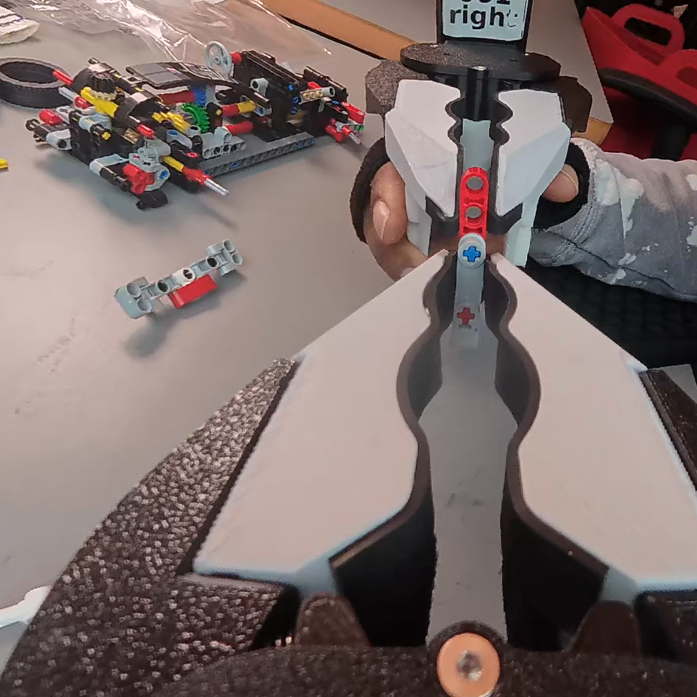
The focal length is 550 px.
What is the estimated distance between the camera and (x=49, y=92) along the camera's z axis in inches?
15.44

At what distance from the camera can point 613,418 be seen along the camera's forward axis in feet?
0.259

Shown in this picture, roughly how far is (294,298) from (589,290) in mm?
198

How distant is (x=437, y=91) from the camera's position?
20.5 centimetres

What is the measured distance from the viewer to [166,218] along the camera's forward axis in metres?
0.345

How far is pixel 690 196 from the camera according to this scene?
1.104 ft

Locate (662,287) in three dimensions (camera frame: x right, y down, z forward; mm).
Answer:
(234, -45, 365)

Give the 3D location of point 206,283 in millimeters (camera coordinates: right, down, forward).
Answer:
(-68, -35, 301)

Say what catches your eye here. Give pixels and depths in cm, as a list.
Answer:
- red beam (473, 202): 13.8 cm
- chassis (200, 114): 38.1 cm
- grey beam (469, 284): 13.7 cm

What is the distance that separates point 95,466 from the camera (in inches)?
9.16

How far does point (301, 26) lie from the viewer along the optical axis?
65.0cm

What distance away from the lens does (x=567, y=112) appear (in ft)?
0.611
